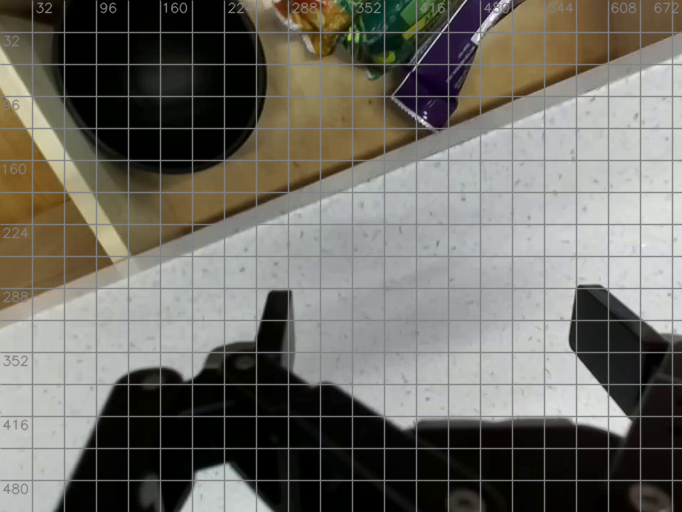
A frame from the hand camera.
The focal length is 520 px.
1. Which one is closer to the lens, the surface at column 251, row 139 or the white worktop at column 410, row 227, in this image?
The white worktop at column 410, row 227.
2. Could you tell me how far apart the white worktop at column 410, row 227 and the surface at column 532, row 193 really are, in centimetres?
5.8 cm.
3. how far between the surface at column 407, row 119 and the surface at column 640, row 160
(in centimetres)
17.4 cm.
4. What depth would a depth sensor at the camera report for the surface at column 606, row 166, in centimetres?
23.5 cm.
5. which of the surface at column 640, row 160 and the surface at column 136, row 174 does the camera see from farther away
The surface at column 136, row 174.
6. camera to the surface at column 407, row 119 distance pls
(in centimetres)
37.5 cm.
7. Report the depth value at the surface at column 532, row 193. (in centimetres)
23.9 cm.
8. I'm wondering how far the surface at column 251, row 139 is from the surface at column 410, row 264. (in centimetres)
18.3 cm.
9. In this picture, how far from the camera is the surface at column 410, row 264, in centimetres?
25.2 cm.
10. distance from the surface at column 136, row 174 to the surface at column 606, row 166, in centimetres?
29.3 cm.
